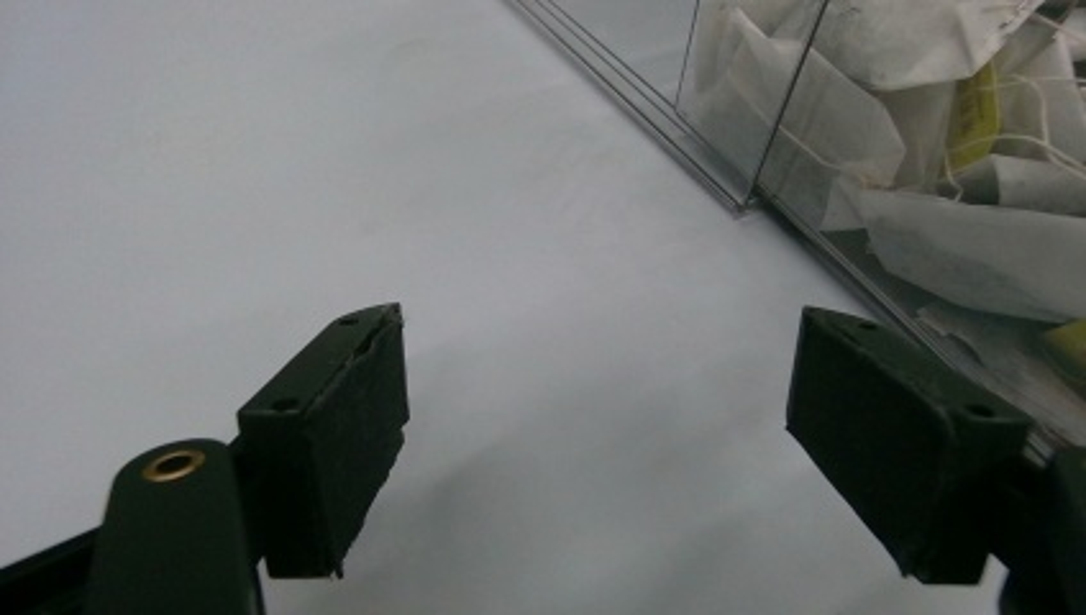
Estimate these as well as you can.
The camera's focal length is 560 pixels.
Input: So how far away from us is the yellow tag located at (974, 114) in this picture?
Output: Around 10.8 cm.
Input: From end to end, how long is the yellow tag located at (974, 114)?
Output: Around 1.6 cm.
